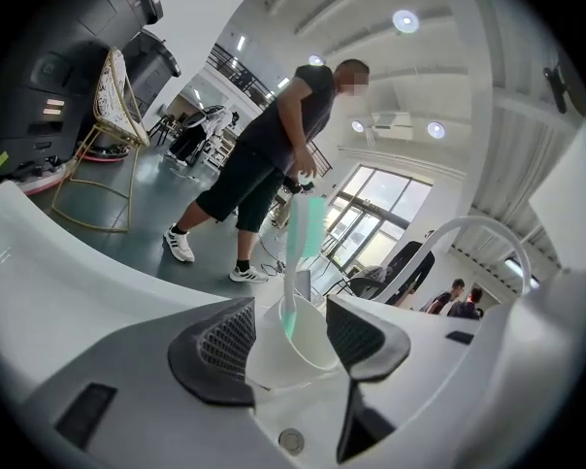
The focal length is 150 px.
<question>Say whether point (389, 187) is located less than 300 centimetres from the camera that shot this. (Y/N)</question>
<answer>N.</answer>
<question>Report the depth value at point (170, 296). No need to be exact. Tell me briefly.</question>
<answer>In camera coordinates, point (170, 296) has a depth of 10 centimetres.</answer>
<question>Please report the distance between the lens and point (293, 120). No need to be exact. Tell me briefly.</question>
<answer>Seen from the camera, point (293, 120) lies at a depth of 56 centimetres.</answer>
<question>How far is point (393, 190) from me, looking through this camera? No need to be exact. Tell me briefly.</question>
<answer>Measured from the camera, point (393, 190) is 472 centimetres away.</answer>
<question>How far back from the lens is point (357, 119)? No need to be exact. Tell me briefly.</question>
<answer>From where the picture was taken, point (357, 119) is about 485 centimetres away.</answer>
